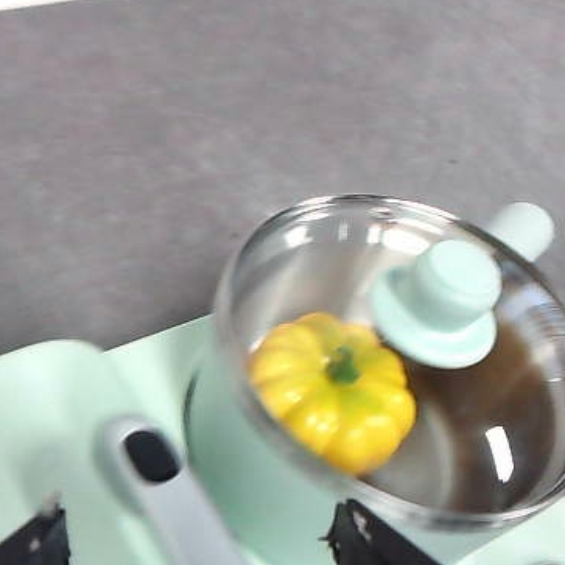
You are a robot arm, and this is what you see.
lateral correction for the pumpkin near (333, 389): right
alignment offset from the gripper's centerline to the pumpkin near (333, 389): right 5.8 cm; down 5.3 cm
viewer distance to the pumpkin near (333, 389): 31.5 cm
